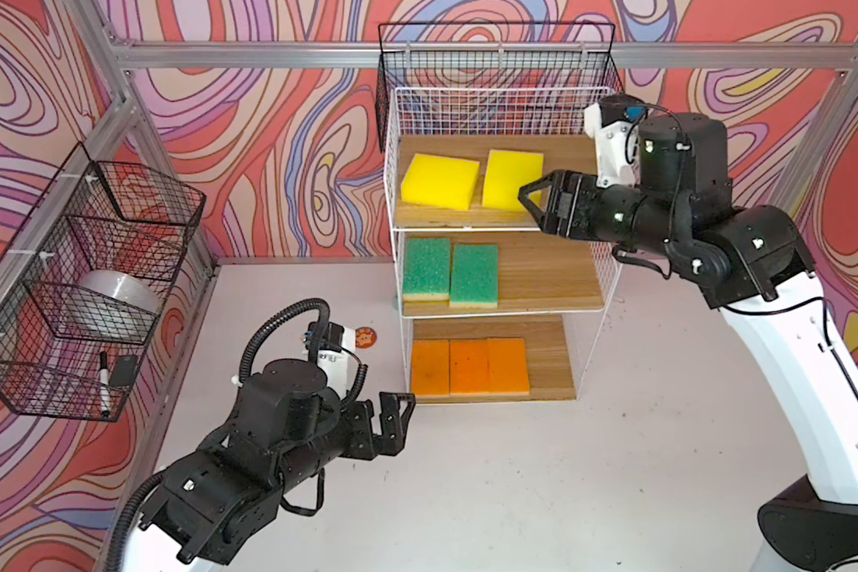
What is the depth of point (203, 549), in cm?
43.1
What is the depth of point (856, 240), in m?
0.936
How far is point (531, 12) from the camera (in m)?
0.913
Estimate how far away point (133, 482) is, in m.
0.951
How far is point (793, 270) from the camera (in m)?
0.454
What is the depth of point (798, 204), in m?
1.137
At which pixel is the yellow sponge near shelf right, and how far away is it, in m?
(429, 180), 0.718 m
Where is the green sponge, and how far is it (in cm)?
(428, 268), 85.2 cm
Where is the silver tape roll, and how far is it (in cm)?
(120, 296), 73.4 cm
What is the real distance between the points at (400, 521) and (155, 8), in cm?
88.2
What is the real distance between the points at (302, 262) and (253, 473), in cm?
83.7
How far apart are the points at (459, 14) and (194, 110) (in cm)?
48.9
